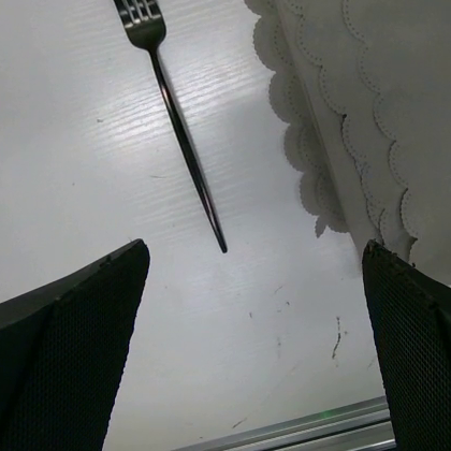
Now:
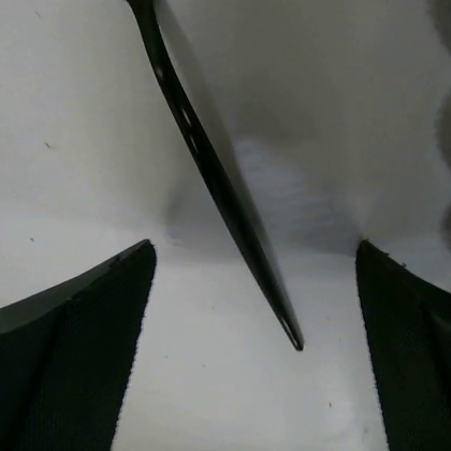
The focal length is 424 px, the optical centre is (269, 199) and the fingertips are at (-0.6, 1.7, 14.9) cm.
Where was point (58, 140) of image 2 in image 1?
[104, 116]
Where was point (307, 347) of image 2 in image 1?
[229, 251]
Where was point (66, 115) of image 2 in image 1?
[110, 102]
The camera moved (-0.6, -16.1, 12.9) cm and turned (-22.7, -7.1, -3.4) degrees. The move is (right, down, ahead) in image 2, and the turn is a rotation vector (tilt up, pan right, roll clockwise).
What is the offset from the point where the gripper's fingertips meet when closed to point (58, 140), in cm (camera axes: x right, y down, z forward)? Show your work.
Match in image 1: (104, 116)
Lens distortion: small
Corrected for the turn = (104, 116) rotated by (22.7, 7.1, 3.4) degrees = (150, -86)
Parallax in y = -86 - 140 = -226 px
Pixels from centre = -86 - 199 = -285 px
Depth = (focal length * move down - pixels from centre * move ahead) / parallax = (424 * (-16.1) - (-285) * 12.9) / (-226) = (-6826.4 - (-3676.5)) / (-226) = -3149.9 / (-226) = 13.9 cm
Right of the camera = (x - centre x) * depth / focal length = (58 - 269) * 13.9 / 424 = -6.9 cm
Down from the camera = (y - centre y) * depth / focal length = (140 - 199) * 13.9 / 424 = -1.9 cm
From the fingertips = (right, down, depth) - fingertips = (-6.9, -1.9, 13.9) - (-0.6, 1.7, 14.9) = (-6.3, -3.6, -1.0) cm
Between the fingers? no
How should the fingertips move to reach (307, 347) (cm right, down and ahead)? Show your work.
Match in image 1: (229, 251)
Lens distortion: small
Corrected for the turn = (229, 251) rotated by (22.7, 7.1, 3.4) degrees = (284, 79)
Parallax in y = 79 - 347 = -268 px
Pixels from centre = 79 - 199 = -120 px
Depth = (focal length * move down - pixels from centre * move ahead) / parallax = (424 * (-16.1) - (-120) * 12.9) / (-268) = (-6826.4 - (-1548)) / (-268) = -5278.4 / (-268) = 19.7 cm
Right of the camera = (x - centre x) * depth / focal length = (307 - 269) * 19.7 / 424 = 1.8 cm
Down from the camera = (y - centre y) * depth / focal length = (347 - 199) * 19.7 / 424 = 6.9 cm
From the fingertips = (right, down, depth) - fingertips = (1.8, 6.9, 19.7) - (-0.6, 1.7, 14.9) = (2.4, 5.2, 4.8) cm
Between the fingers? no
